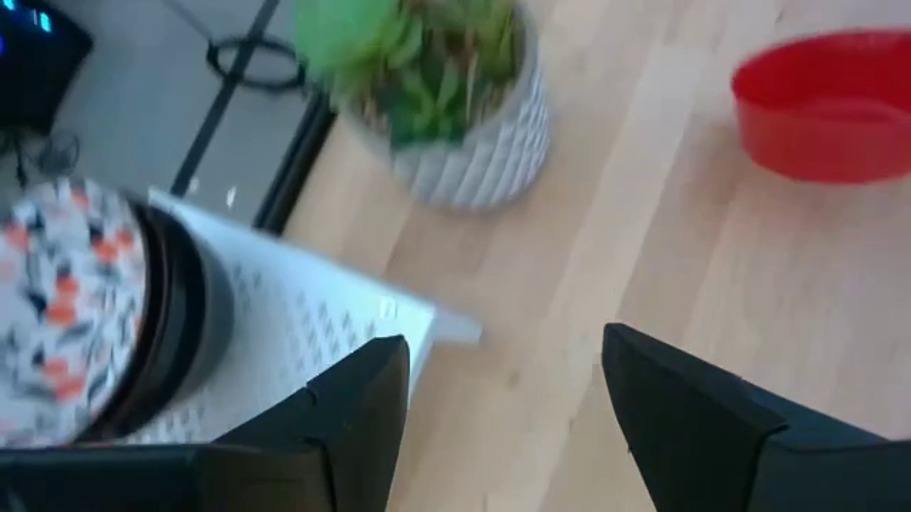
(1) How far to go forward till I'm level with the white perforated rack at column 286, row 327?
Solution: ~127 mm
(2) Left or right: which way must the jaws travel to line up with the white perforated rack at column 286, row 327?
Solution: left
